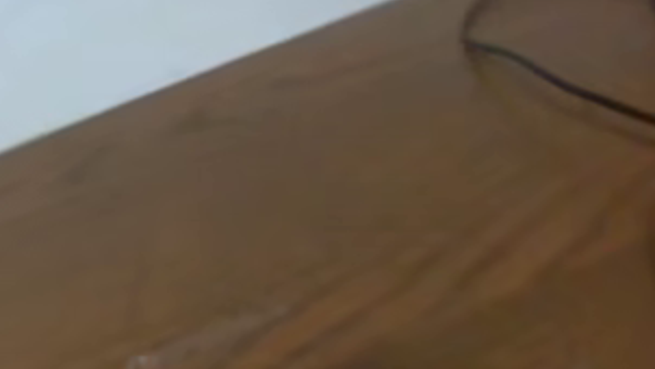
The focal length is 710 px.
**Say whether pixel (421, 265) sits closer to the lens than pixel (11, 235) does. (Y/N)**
Y

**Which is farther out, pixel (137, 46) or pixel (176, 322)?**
Of pixel (137, 46) and pixel (176, 322), the more remote from the camera is pixel (137, 46).

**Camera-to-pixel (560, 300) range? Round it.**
Relative to the camera, pixel (560, 300) sits at a depth of 32 centimetres.

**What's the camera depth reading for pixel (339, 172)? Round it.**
From where the picture was taken, pixel (339, 172) is about 43 centimetres away.

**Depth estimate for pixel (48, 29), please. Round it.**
The estimated depth of pixel (48, 29) from the camera is 53 centimetres.

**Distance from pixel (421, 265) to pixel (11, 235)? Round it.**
The vector from pixel (11, 235) to pixel (421, 265) has a length of 27 centimetres.

